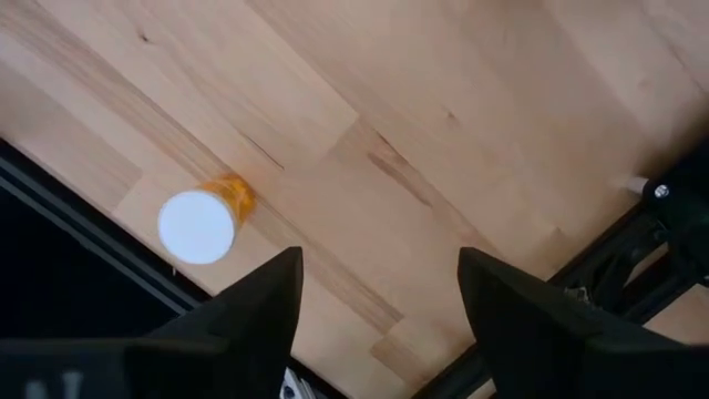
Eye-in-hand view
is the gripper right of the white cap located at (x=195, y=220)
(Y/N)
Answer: Y.
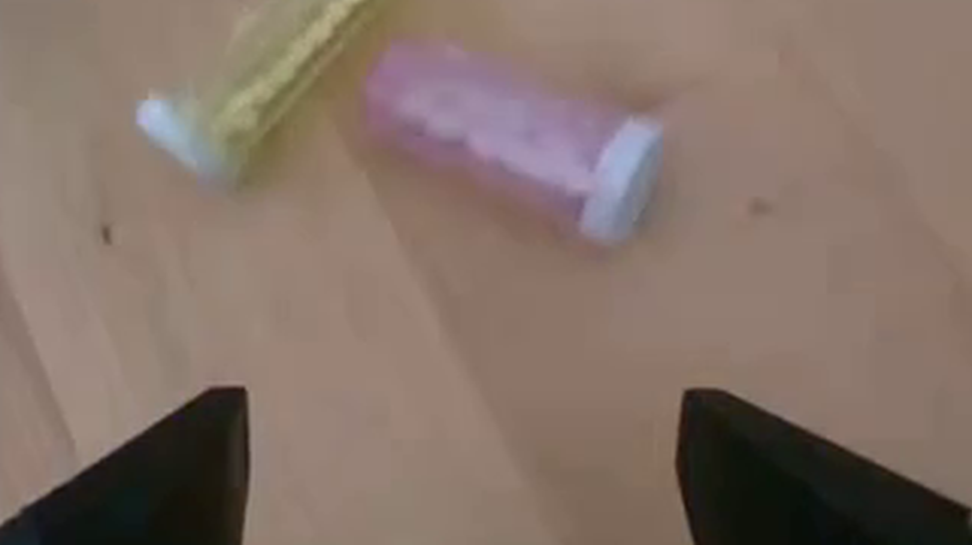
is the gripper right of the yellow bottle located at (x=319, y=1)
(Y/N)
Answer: Y.
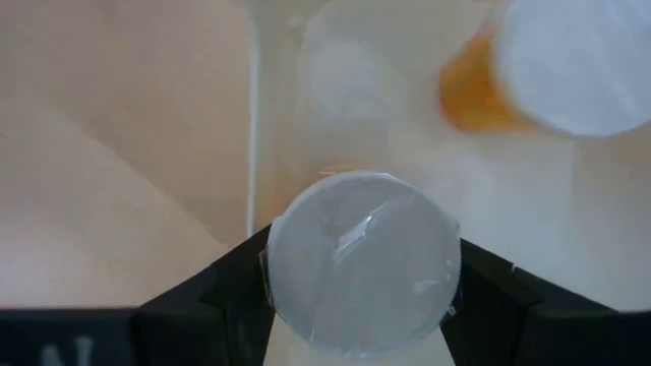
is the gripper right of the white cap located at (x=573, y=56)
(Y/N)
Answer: N.
